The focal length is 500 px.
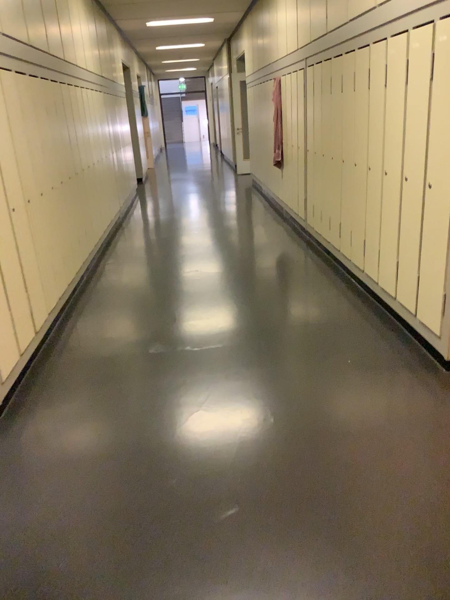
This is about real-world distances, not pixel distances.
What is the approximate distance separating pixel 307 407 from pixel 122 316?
1817 millimetres

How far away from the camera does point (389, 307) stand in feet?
11.6

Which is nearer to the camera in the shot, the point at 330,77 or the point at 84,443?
the point at 84,443

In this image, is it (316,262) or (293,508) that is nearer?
(293,508)

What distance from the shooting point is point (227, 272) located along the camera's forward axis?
4.62 meters

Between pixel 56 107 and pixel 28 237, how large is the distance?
163 centimetres

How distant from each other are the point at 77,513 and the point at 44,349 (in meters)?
1.61

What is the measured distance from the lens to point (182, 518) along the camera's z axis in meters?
1.90

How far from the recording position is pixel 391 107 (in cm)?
303

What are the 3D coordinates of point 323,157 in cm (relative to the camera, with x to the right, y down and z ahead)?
(90, -124, 457)

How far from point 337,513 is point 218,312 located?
2.09m

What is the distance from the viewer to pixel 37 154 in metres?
3.53

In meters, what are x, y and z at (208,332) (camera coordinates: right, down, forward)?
(-0.11, 0.27, 3.45)

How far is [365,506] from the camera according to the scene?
188 cm

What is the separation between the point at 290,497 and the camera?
77.1 inches

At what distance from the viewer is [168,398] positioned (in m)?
2.70

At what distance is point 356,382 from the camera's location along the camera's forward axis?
8.91 ft

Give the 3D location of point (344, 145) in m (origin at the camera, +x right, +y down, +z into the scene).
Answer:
(0.96, -1.18, 3.98)

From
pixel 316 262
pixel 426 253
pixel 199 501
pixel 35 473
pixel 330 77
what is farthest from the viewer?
pixel 316 262

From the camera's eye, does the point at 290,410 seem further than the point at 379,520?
Yes

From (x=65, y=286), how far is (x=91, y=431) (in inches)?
70.8

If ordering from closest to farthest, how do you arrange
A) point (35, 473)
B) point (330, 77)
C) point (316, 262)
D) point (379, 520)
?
point (379, 520) → point (35, 473) → point (330, 77) → point (316, 262)

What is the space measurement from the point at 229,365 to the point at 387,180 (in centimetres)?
155
